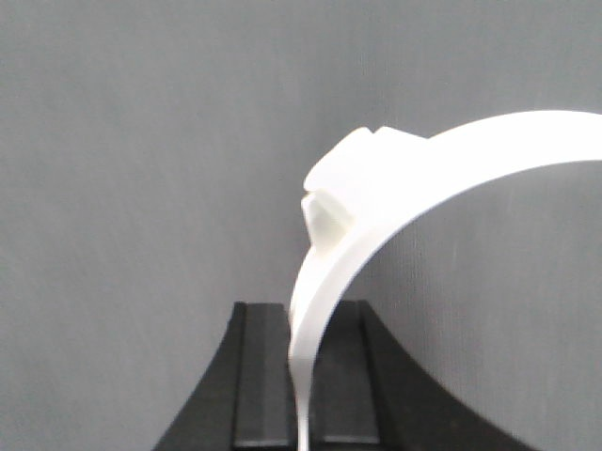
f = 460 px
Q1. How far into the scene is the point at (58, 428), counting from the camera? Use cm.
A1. About 31 centimeters

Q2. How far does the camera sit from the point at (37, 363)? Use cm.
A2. About 33 centimeters

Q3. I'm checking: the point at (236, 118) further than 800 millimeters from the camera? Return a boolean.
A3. False

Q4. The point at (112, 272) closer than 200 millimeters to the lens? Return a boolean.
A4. False

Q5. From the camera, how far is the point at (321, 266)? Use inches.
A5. About 4 inches

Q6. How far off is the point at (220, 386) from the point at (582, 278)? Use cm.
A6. About 31 centimeters

